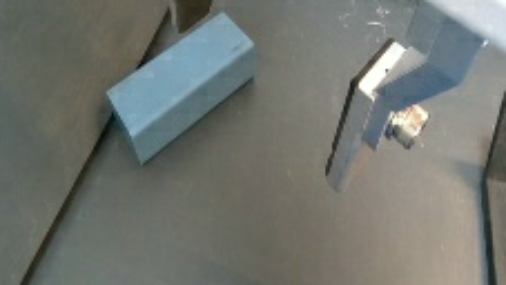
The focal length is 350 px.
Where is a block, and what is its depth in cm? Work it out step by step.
Pixel: (177, 87)
Edge pixels: (123, 129), (244, 34)
Size in the image = √((244 - 123)² + (129 - 34)²) = 154 px
True size ≈ 10.0 cm
Depth = focal length × true size / size in the image = 350 × 10.0 / 154 = 22.7 cm
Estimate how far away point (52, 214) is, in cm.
21.4
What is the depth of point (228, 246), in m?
0.209
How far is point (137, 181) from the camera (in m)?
0.234
